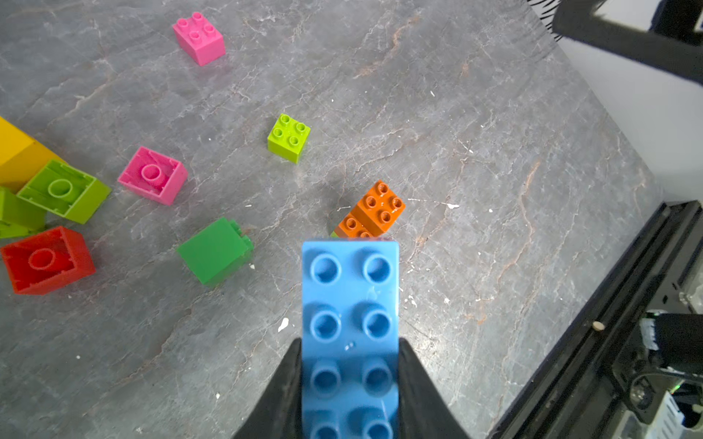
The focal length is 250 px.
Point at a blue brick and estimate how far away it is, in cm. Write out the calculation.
Position in the image: (350, 270)
Endpoints: (302, 339), (398, 339)
Size in the image = 398 - 302 = 96 px
Actual size ≈ 3.1 cm
Depth = focal length × actual size / size in the image = 250 × 3.1 / 96 = 8.1 cm
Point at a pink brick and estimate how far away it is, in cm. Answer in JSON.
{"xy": [155, 176], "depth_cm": 20.2}
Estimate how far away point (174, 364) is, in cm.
18.4
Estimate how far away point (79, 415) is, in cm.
16.3
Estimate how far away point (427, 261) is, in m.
0.27
